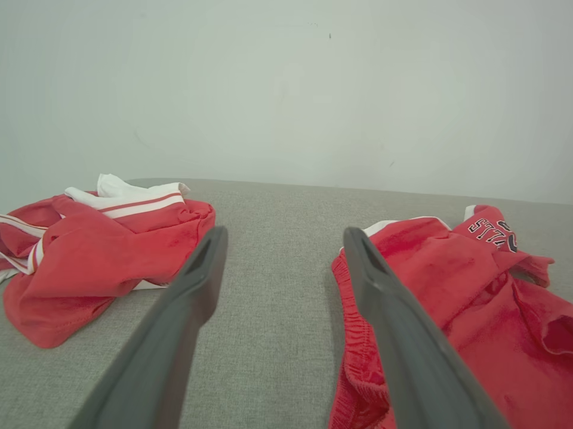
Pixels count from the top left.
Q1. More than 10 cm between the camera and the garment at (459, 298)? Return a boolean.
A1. true

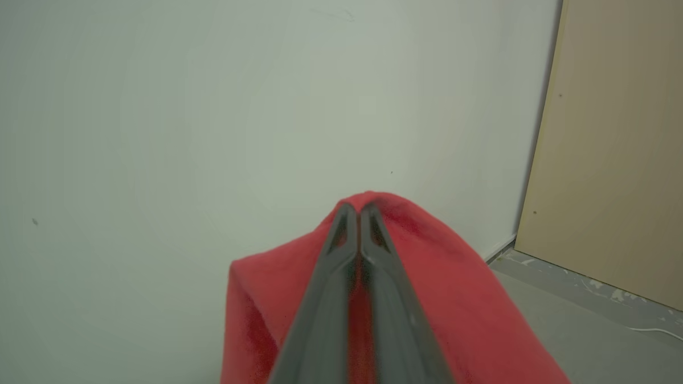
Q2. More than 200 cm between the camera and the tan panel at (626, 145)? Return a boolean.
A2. false

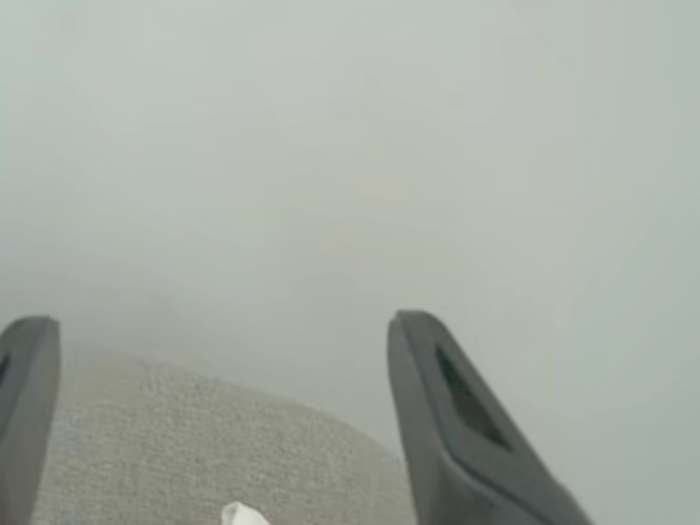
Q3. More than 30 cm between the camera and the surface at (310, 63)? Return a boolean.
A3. true

